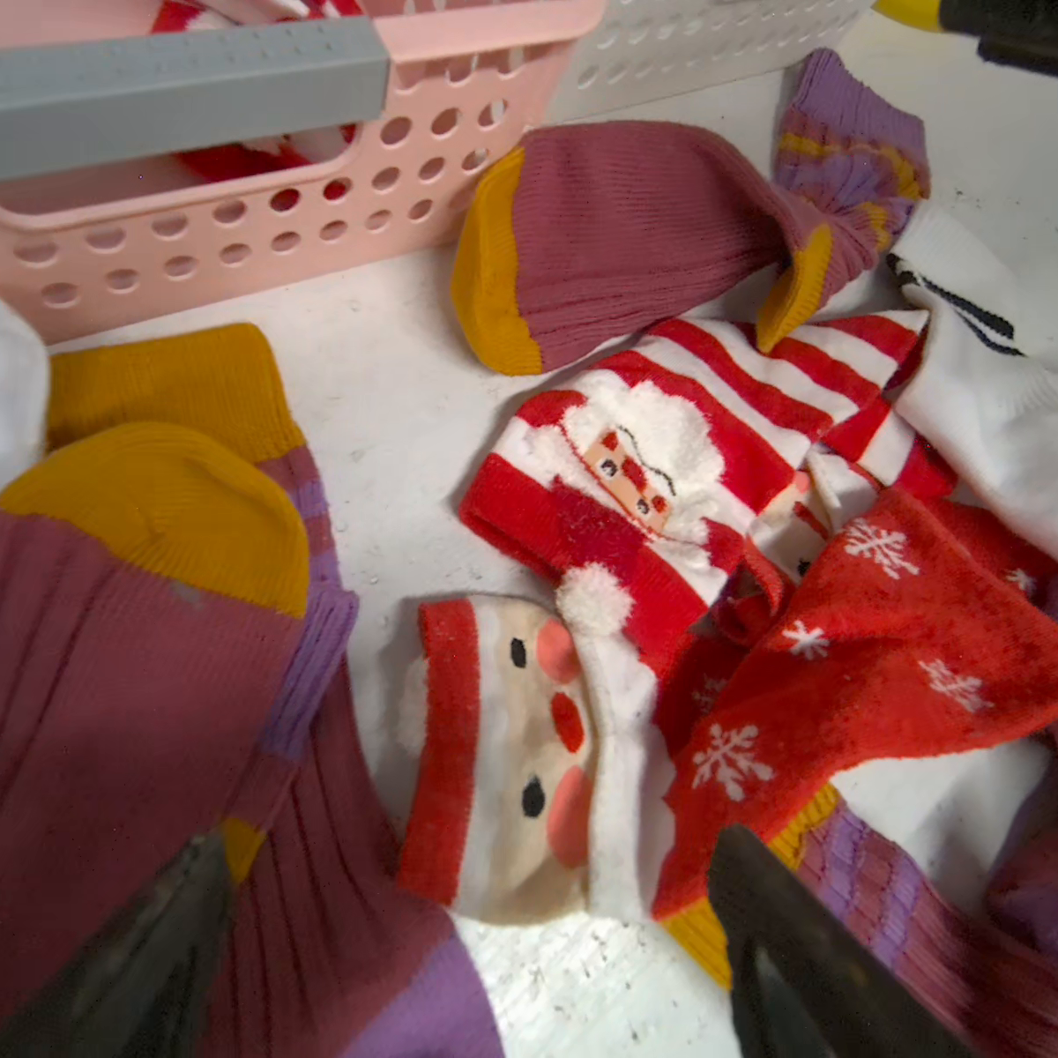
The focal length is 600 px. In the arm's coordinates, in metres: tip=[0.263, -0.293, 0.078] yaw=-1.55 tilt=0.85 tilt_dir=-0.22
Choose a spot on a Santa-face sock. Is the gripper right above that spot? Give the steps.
Santa-face sock: at (525, 761)
Going straight down, the gripper lands at: (402, 816)
Error right in the picture ≈ 0.030 m
Error up in the picture ≈ 0.011 m
Picture right, in the arm's axes = (cos(yaw), sin(yaw)) = (cos(-1.55), sin(-1.55)) = (0.021, -1.000)
Picture up, in the arm's axes = (-sin(yaw), cos(yaw)) = (1.000, 0.021)
Move = error right · picture right + error up · picture up = 0.030 · (0.021, -1.000) + 0.011 · (1.000, 0.021) = (0.012, -0.030) m
Goal = tip + move = (0.263, -0.293) + (0.012, -0.030) = (0.275, -0.323) m
Distance to move = √(0.012² + (-0.030)²) = 0.032 m
Lined up (within 0.02 m)? 0.032 ≥ 0.02, so no
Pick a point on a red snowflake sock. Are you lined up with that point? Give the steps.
Red snowflake sock: at (882, 659)
Going straight down, the gripper lands at: (402, 816)
Error right in the picture ≈ 0.122 m
Error up in the picture ≈ 0.035 m
Picture right, in the arm's axes = (cos(yaw), sin(yaw)) = (cos(-1.55), sin(-1.55)) = (0.021, -1.000)
Picture up, in the arm's axes = (-sin(yaw), cos(yaw)) = (1.000, 0.021)
Move = error right · picture right + error up · picture up = 0.122 · (0.021, -1.000) + 0.035 · (1.000, 0.021) = (0.038, -0.121) m
Goal = tip + move = (0.263, -0.293) + (0.038, -0.121) = (0.301, -0.414) m
Distance to move = √(0.038² + (-0.121)²) = 0.127 m
Lined up (within 0.02 m)? 0.127 ≥ 0.02, so no
